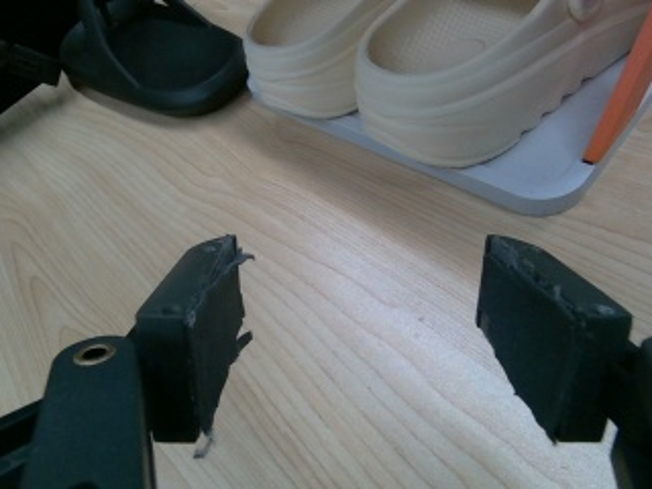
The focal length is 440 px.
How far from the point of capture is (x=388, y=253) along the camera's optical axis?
0.221 m

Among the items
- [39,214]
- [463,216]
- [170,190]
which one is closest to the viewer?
[463,216]

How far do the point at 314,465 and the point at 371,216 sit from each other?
0.403ft

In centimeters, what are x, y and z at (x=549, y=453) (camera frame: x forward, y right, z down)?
(15.5, 7.8, 7.3)

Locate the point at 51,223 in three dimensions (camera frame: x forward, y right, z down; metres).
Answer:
(0.320, -0.199, -0.016)

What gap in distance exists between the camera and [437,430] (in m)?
0.169

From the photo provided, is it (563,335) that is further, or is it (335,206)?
(335,206)

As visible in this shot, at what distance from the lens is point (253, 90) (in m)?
0.317

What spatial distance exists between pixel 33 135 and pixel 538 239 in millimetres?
430

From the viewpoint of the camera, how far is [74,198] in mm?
328

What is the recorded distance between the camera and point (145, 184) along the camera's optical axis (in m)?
0.312

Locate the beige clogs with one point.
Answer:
(445, 70)

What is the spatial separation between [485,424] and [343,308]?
0.078 metres

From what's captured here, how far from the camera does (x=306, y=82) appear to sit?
0.814 feet

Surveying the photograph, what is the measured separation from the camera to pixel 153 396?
0.070 meters

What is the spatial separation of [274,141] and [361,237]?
107mm

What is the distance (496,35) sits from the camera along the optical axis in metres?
0.228

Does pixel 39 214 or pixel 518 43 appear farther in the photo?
pixel 39 214
